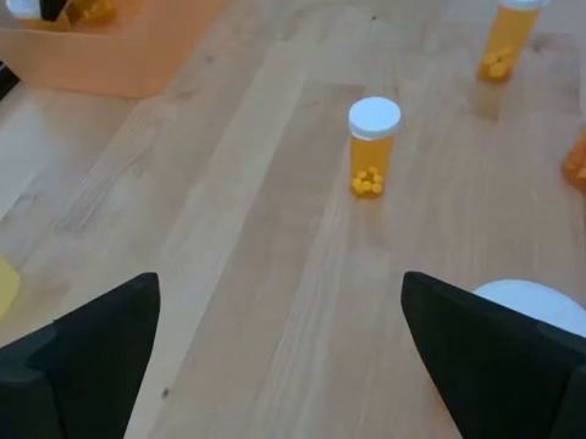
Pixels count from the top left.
depth reading for the broad round white cap seen at [532, 299]: 13.8 cm
Image vertical correction to aim the fingers at the broad round white cap seen at [532, 299]: down
the small-capped bottle seen at [501, 43] horizontal offset from tool tip: right 16.1 cm
